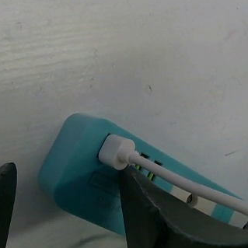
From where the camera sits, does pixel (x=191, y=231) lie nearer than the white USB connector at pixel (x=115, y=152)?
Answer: yes
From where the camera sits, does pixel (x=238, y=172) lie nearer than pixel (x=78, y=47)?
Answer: no
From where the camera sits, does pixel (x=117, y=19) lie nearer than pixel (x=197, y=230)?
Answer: no
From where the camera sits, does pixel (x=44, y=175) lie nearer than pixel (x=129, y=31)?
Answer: yes
